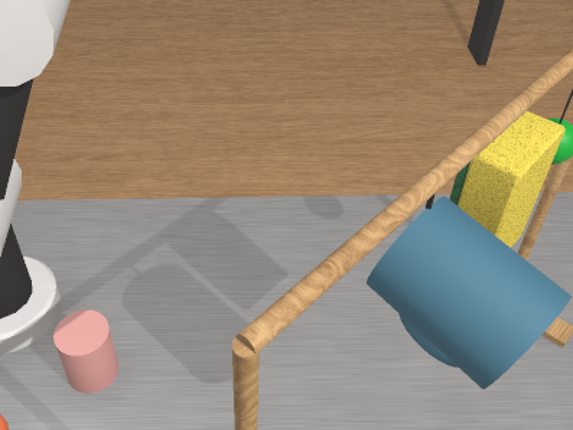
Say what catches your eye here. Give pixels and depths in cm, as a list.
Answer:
- mug (465,293): 36.8 cm
- cylinder (87,351): 63.6 cm

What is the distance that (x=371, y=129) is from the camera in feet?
7.700

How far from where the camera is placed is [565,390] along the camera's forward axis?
2.364 ft

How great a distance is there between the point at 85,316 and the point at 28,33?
32.7cm

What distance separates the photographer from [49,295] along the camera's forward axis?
0.730m

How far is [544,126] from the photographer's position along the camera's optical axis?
0.426m

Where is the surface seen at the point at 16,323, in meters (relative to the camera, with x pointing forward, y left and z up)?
(0.699, 0.306, -0.124)

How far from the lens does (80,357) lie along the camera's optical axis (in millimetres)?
633

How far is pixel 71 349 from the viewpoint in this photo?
0.636 metres

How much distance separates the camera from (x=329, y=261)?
0.315 meters

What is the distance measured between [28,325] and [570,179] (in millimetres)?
1945

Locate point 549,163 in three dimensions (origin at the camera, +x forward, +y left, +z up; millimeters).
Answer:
(442, -176, 35)

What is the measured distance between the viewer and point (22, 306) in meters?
0.716
